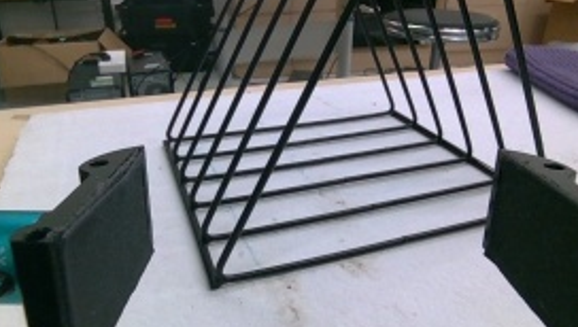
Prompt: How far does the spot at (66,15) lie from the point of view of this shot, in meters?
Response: 2.83 m.

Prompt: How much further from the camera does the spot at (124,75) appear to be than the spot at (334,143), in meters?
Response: 1.21 m.

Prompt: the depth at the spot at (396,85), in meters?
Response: 0.47 m.

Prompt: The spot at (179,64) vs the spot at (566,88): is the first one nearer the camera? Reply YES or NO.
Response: NO.

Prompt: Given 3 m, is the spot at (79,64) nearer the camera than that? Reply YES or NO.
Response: YES.

